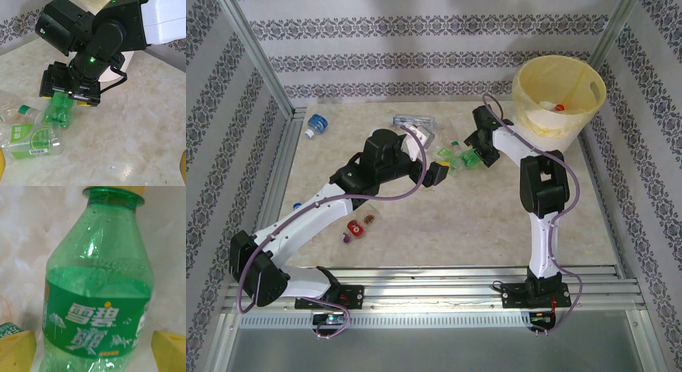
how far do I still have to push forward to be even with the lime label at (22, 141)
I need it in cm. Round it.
19 centimetres
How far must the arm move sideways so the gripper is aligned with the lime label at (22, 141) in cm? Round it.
left by 13 centimetres
